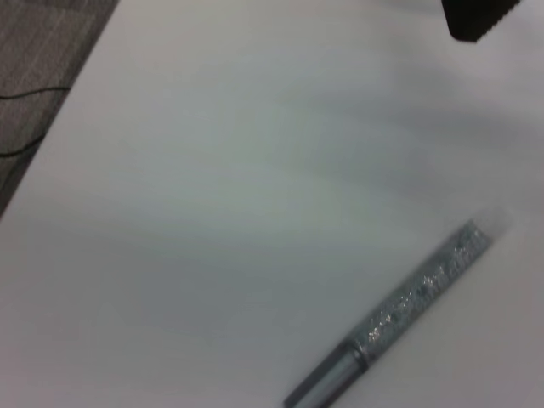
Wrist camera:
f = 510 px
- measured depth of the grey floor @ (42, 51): 1217 mm
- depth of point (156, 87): 262 mm
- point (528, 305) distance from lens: 214 mm
